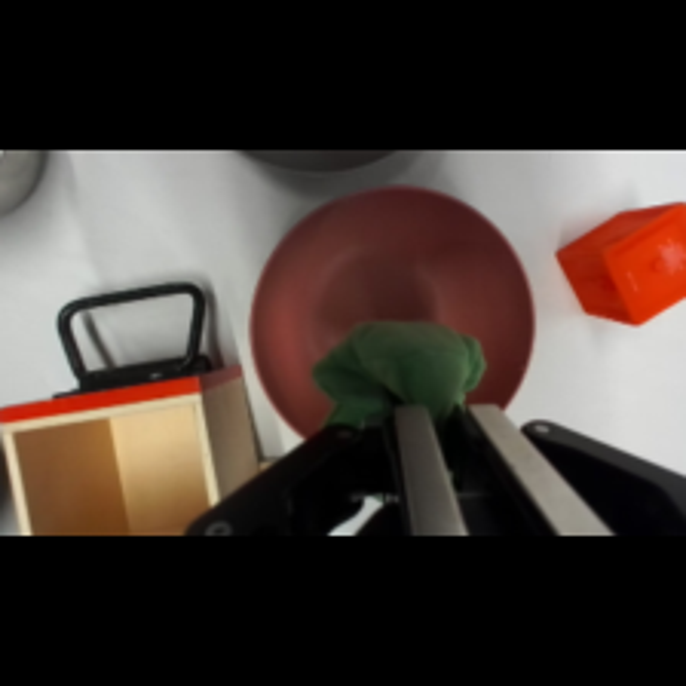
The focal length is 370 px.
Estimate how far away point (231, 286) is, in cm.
27.8
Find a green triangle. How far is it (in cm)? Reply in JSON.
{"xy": [402, 372], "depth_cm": 13.0}
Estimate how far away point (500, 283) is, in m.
0.236
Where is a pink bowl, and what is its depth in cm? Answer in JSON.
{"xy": [460, 252], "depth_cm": 24.6}
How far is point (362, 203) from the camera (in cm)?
22.0
